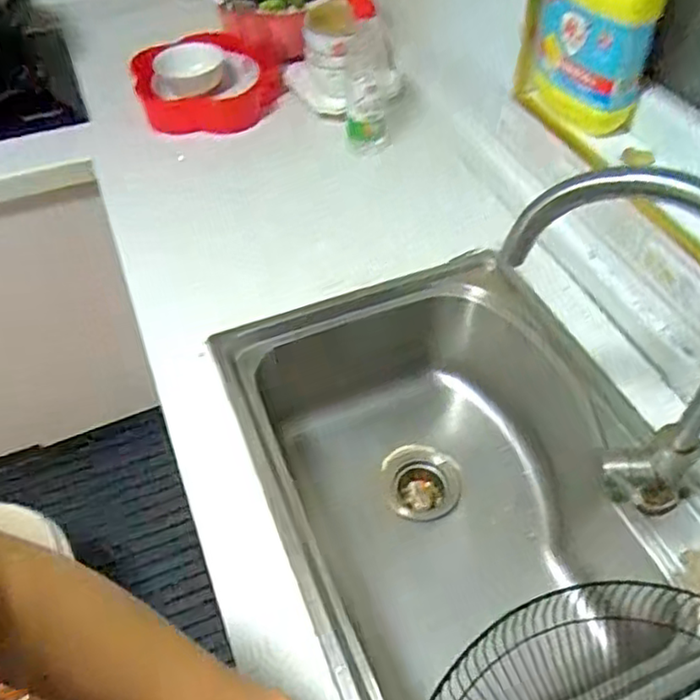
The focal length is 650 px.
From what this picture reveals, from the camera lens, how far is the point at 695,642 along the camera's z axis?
56.1 centimetres

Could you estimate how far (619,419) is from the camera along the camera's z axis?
0.81 metres

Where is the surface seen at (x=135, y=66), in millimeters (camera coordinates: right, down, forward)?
(-390, -516, 1209)

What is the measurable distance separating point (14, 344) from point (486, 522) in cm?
96.8

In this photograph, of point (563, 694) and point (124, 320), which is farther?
point (124, 320)

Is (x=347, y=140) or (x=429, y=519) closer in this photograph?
(x=429, y=519)

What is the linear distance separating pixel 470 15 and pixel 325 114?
359mm

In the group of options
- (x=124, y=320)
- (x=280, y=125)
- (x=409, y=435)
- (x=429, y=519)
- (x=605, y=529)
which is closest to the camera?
(x=605, y=529)

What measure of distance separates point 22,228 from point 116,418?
1.656 feet

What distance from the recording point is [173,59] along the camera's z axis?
3.791ft

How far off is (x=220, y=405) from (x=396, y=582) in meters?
0.32

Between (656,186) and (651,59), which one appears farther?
(651,59)

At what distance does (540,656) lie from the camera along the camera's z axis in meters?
0.54

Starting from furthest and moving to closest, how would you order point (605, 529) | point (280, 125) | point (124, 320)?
point (124, 320)
point (280, 125)
point (605, 529)

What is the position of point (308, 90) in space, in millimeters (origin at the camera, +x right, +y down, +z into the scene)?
(-74, -463, 1176)

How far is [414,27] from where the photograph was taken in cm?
126.0

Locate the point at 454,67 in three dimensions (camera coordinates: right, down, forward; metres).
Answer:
(0.216, -0.578, 1.340)

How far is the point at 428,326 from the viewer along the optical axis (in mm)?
908

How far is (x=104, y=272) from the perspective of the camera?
1.25 metres

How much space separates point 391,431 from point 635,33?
60.8 cm

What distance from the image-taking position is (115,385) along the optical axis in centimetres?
137.9

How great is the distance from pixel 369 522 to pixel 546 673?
34.6cm

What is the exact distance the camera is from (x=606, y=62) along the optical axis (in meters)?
0.77
